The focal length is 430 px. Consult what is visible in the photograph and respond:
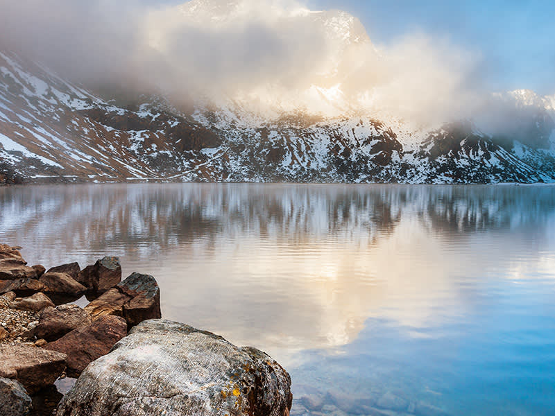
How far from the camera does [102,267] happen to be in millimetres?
22175

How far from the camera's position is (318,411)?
10771mm

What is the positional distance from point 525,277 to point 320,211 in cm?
4761

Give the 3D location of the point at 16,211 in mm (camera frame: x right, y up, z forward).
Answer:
(-39302, -599, 66143)

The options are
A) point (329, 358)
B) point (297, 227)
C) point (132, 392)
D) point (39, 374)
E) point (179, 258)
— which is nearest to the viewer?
point (132, 392)

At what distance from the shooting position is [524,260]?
31774 mm

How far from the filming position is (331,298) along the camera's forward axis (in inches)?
835

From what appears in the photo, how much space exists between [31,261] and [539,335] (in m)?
29.6

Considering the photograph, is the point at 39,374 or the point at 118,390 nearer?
the point at 118,390

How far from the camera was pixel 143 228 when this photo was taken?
47.7m

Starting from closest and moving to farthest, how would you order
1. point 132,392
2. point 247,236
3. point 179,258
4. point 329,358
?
point 132,392 → point 329,358 → point 179,258 → point 247,236

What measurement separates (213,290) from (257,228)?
26.6 m

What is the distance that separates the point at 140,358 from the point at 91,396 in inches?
37.7

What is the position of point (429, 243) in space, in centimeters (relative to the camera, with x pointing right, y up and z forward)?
(1392, -328, 3948)

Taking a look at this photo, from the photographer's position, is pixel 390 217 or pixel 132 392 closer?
pixel 132 392

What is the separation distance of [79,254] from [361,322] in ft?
77.0

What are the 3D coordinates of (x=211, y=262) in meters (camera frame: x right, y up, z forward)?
(-4.55, -3.75, 29.94)

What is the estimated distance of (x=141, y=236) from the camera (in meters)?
41.9

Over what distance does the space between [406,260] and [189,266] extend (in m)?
15.3

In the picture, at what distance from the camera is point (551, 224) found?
57.5 m

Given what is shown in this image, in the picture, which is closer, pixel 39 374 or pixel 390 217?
pixel 39 374

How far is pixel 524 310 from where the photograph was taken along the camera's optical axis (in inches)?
776

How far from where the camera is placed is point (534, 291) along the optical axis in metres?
23.1
